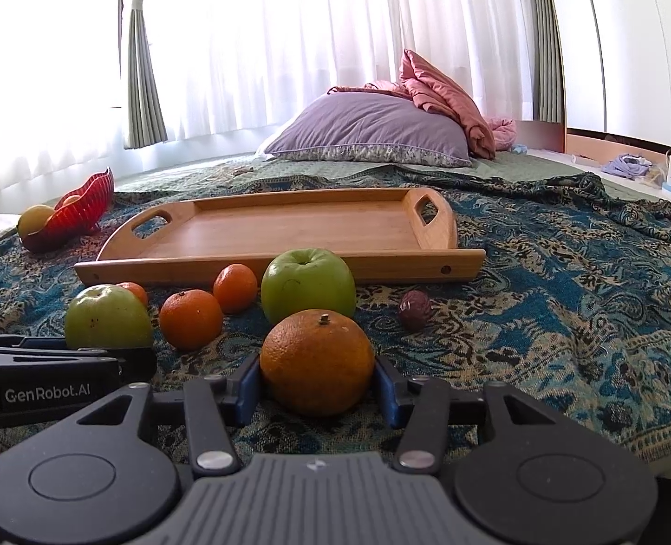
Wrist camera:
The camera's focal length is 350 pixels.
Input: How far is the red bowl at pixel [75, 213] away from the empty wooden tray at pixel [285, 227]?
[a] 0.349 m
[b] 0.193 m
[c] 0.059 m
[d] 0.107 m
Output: a
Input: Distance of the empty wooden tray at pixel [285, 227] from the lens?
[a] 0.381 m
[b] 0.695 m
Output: a
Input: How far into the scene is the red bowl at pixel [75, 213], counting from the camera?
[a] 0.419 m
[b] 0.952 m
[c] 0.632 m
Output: a
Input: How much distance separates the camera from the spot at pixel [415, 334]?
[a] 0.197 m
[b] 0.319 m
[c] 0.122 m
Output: a
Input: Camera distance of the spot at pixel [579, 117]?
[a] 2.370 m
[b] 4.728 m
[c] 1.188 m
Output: c
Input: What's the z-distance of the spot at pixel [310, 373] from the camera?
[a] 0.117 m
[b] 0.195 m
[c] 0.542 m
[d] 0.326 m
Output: a
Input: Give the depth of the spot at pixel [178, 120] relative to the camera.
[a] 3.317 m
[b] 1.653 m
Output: b
